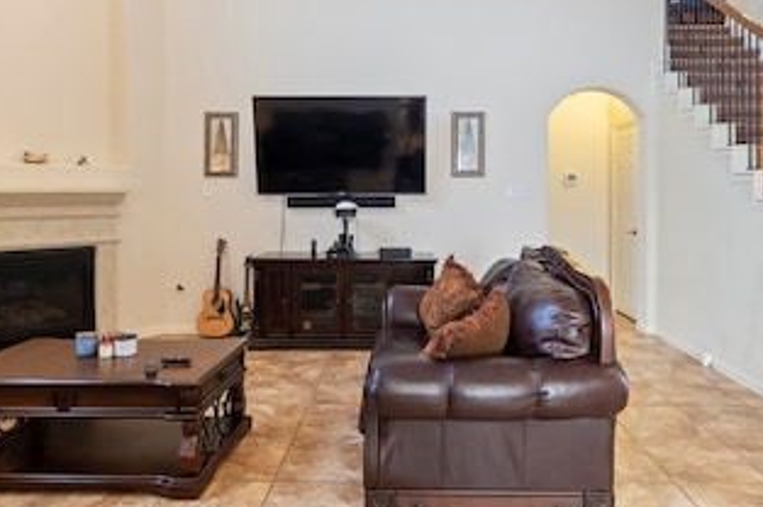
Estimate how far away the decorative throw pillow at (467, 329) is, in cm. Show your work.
Opposite edges: (424, 355), (507, 297)
Real size ≈ 37.7 cm
Size in pixels = sqrt((507 - 424)^2 + (355 - 297)^2) = 101 px
Focal length ≈ 680 px
Distance = focal length * real size / size in pixels = 680 * 37.7 / 101 = 253.8 cm
